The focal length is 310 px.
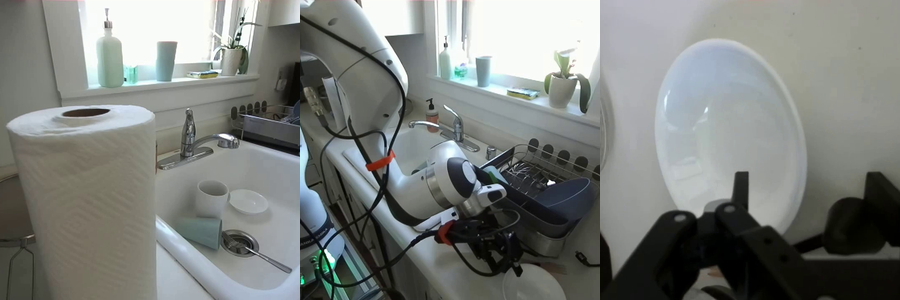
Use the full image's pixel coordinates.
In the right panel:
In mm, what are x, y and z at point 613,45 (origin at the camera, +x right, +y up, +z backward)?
(-143, 110, -322)

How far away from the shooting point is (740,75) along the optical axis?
0.19 m

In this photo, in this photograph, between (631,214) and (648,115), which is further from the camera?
(631,214)

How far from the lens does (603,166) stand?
1.265 ft

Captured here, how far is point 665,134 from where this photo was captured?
0.23 metres

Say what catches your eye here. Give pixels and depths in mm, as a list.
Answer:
- white plate [734, 124]: 206 mm
- dark round-headed utensil [848, 233]: 152 mm

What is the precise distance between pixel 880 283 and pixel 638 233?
33.4cm

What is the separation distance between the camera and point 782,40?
18.4 cm

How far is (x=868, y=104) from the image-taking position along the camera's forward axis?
0.16m

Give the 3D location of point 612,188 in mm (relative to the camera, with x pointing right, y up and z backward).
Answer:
(-174, -49, -390)

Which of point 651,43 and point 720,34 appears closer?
point 720,34

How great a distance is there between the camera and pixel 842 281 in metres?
0.09

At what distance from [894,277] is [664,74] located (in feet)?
0.79

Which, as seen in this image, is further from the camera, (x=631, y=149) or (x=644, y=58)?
(x=631, y=149)

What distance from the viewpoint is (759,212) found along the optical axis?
0.644 feet

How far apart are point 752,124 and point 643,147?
169 mm

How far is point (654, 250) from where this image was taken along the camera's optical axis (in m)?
0.10

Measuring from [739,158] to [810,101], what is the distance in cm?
6.2
